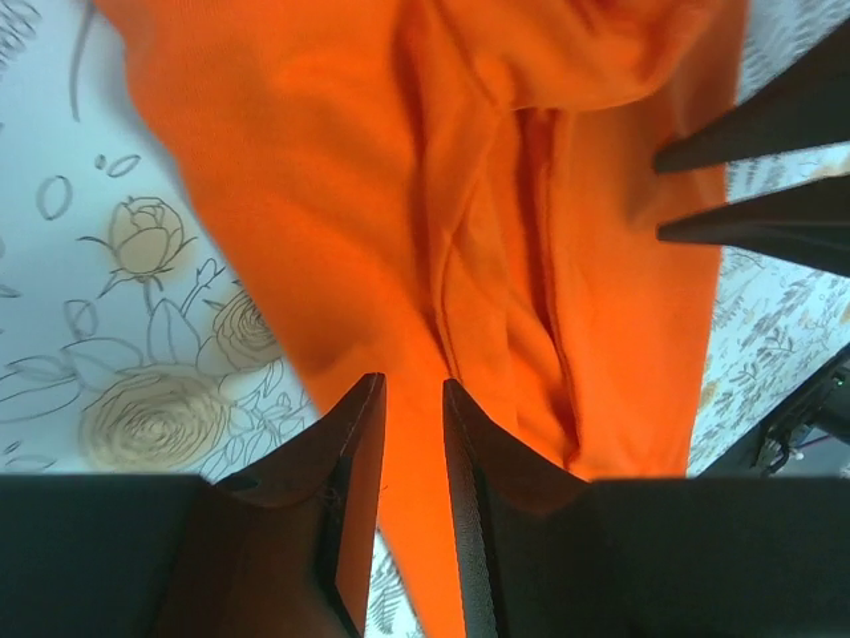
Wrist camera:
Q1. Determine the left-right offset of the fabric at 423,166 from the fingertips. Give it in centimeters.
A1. right: 0.3 cm

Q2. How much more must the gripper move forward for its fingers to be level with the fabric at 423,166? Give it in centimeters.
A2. 4.8 cm

